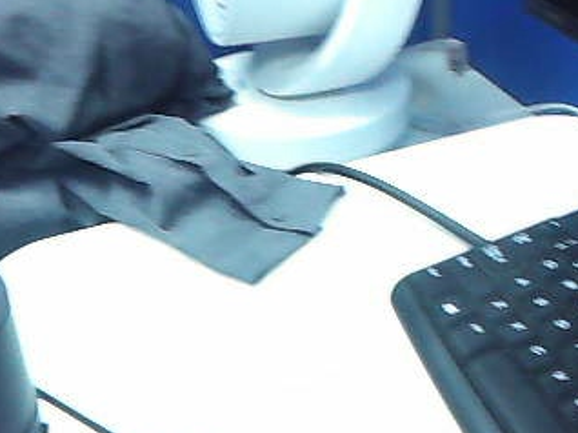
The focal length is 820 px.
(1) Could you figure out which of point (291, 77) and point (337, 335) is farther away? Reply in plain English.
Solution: Between point (291, 77) and point (337, 335), the one lying at greater depth is point (291, 77).
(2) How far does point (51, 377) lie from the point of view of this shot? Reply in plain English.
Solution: Point (51, 377) sits 0.436 m from the camera.
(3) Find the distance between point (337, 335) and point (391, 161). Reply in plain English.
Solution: The direct distance between point (337, 335) and point (391, 161) works out to 0.177 m.
